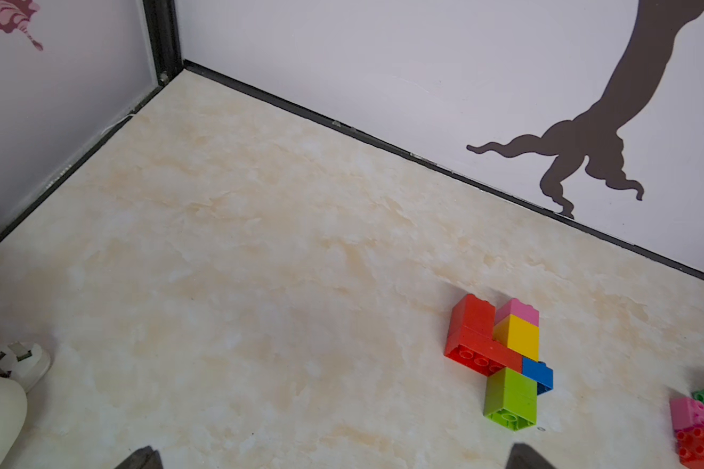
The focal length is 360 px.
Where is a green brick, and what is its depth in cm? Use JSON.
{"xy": [510, 398], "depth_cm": 31.9}
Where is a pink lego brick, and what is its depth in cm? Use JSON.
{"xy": [692, 416], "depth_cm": 36.3}
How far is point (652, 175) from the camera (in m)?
0.485
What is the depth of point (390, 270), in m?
0.405
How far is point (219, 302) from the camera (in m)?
0.342
